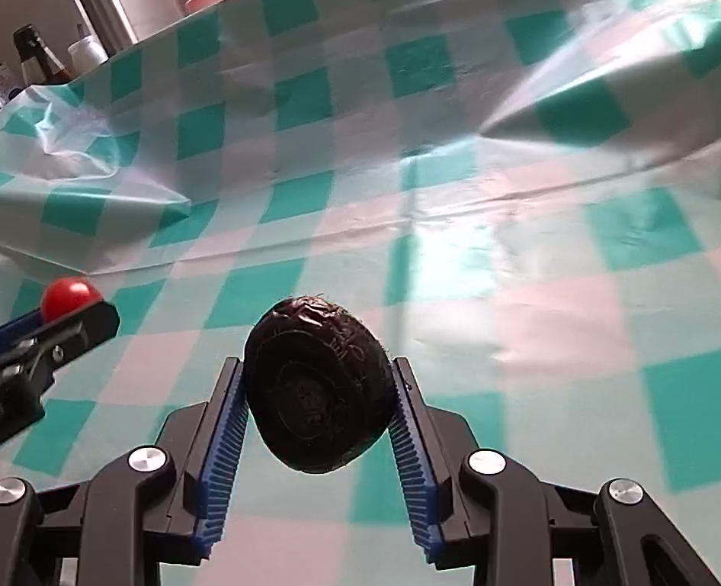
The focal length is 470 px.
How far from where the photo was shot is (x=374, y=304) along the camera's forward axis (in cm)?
24.0

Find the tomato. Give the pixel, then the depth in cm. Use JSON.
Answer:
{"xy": [72, 297], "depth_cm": 18.2}

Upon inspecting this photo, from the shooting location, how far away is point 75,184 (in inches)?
15.01

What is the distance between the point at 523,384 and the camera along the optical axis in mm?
176

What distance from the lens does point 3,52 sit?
26.20 inches

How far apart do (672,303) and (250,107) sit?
387mm

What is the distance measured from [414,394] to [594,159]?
0.24m

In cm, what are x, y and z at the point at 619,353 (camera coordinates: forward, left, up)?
(16.9, -10.6, -2.6)

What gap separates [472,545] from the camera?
0.07 meters

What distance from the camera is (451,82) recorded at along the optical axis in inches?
14.01

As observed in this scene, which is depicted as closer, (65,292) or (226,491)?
(226,491)

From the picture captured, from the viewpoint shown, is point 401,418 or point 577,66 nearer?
point 401,418

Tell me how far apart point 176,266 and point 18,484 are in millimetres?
293

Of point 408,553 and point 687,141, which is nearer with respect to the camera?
point 408,553

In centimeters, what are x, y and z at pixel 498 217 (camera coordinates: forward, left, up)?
(26.0, -8.0, 4.2)

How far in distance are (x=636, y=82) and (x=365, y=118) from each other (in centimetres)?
22.4

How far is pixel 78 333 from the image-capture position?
0.16 meters

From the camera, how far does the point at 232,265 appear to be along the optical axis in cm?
31.4
